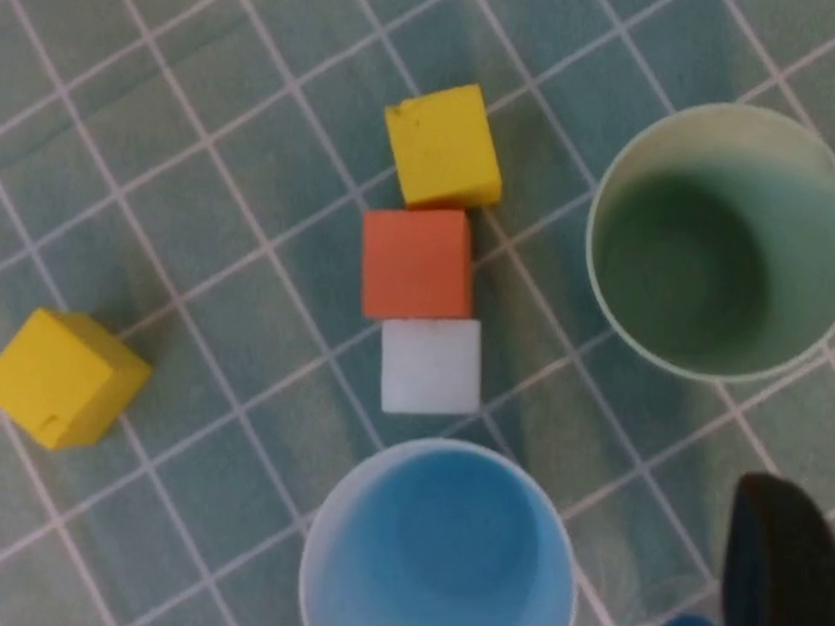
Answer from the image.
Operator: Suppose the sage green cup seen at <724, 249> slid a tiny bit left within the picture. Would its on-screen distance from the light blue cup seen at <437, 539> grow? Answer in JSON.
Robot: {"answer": "no"}
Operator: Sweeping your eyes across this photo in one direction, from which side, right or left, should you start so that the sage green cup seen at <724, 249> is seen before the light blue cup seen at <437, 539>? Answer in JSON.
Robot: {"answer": "right"}
